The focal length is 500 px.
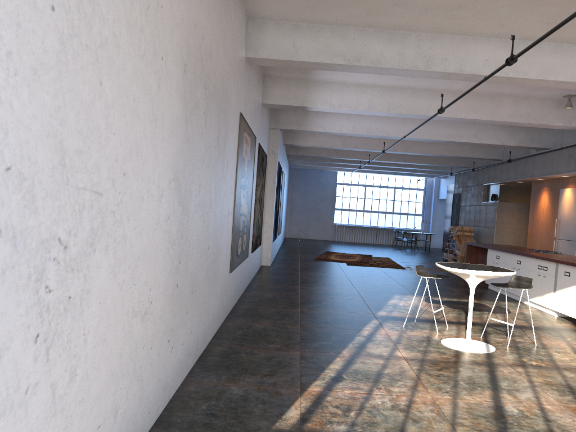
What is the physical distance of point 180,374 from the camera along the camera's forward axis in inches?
159

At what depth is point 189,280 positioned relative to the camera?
412cm

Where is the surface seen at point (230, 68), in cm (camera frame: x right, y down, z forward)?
(-87, -175, 550)

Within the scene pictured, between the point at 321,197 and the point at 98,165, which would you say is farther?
the point at 321,197

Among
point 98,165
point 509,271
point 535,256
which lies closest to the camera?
point 98,165

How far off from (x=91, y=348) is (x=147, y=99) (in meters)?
1.33

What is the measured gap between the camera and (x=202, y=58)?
4023 mm

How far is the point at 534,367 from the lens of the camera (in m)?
5.23

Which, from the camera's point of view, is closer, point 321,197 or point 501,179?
point 501,179

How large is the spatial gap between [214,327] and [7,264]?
166 inches

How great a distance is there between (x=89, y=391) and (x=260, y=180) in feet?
27.8

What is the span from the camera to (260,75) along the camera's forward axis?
29.4 ft

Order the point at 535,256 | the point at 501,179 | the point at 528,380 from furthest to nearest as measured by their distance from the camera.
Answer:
the point at 501,179 > the point at 535,256 > the point at 528,380

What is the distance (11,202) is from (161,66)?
167 cm

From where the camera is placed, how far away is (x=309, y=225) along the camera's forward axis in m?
25.7

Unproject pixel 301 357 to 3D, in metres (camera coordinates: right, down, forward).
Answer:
(-0.07, 1.31, 5.01)

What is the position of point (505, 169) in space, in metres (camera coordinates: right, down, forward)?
(5.77, -1.70, 14.66)

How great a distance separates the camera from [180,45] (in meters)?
3.30

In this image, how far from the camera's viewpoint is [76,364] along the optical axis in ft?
6.69

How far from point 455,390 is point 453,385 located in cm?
13

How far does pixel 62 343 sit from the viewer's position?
74.7 inches

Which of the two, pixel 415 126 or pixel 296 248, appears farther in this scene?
pixel 296 248

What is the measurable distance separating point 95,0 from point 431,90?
27.8 feet
